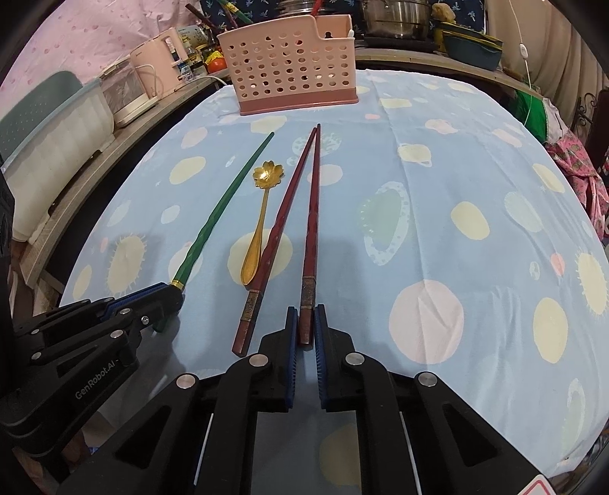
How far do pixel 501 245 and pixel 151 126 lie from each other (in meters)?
0.60

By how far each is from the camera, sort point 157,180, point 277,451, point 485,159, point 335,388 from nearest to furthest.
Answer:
point 335,388 → point 277,451 → point 485,159 → point 157,180

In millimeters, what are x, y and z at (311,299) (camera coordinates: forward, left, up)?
(131, -3, -24)

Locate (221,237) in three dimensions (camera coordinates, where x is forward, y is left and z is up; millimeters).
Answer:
(175, 65, 15)

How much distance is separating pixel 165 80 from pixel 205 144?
0.59 m

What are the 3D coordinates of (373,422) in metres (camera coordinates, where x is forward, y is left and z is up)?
(0.048, -0.017, -0.043)

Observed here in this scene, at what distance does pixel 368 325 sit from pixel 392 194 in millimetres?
103

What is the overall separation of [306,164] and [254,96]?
0.628 feet

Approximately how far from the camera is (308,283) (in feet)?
0.45

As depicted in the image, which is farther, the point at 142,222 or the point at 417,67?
the point at 417,67

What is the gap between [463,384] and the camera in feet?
0.29

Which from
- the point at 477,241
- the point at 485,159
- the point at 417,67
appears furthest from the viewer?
the point at 417,67

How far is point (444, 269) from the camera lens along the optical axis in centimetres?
12.9

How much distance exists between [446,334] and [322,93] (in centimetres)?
33.1

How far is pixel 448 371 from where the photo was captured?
0.10 meters

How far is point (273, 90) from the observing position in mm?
280

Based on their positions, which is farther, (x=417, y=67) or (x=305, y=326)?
(x=417, y=67)

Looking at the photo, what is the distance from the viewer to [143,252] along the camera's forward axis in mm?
184

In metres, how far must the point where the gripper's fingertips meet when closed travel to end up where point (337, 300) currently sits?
0.02

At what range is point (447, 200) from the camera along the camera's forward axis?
157 mm

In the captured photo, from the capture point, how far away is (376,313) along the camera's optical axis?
0.12 metres

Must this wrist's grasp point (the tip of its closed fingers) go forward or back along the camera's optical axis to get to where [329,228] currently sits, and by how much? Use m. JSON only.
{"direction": "forward", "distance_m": 0.032}

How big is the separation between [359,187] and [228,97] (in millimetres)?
409

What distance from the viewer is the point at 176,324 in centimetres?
13.9

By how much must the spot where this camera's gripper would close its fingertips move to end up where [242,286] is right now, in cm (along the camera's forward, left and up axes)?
(1.8, 4.2, 1.7)

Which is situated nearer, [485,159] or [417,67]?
[485,159]

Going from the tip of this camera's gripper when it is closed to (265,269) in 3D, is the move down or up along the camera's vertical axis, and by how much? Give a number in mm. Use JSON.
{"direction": "up", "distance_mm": 28}
